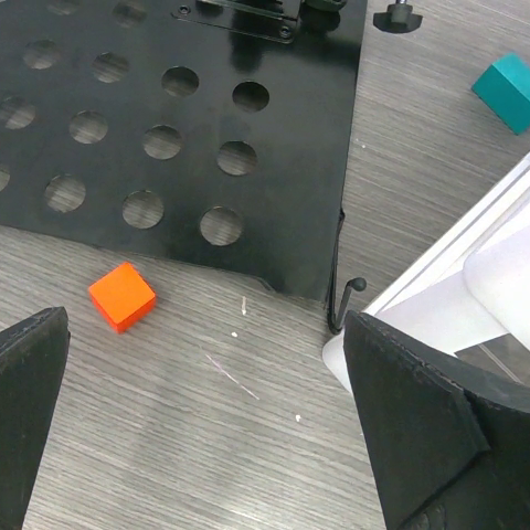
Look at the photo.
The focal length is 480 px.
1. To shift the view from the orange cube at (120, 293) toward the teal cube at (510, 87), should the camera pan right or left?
right
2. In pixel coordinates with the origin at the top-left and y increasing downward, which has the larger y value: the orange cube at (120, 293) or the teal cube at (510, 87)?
the orange cube
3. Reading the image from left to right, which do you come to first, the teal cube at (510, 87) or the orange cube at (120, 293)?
the orange cube
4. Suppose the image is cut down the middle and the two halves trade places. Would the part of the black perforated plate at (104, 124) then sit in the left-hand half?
no
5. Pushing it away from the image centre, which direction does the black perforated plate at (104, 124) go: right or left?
left
